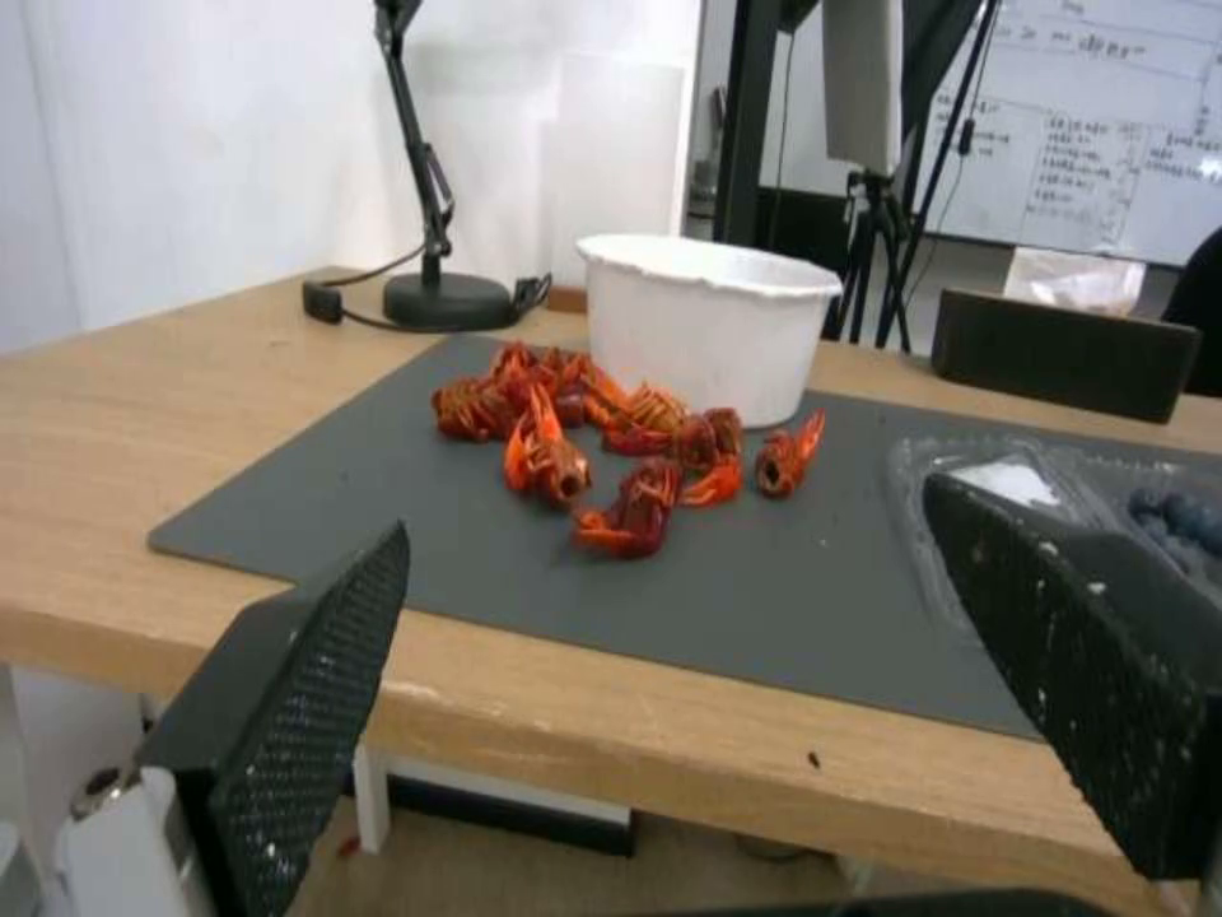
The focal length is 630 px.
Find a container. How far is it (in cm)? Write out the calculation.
Location: (714, 322)
Endpoints: (587, 285), (814, 355)
Span in the image = √((814 - 587)² + (355 - 285)²) = 238 px
True span ≈ 18.7 cm
Distance from the camera = focal length · true span / span in the image = 630 · 18.7 / 238 = 49.5 cm
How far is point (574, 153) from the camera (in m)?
0.762
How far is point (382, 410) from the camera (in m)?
0.453
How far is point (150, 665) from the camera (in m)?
0.245
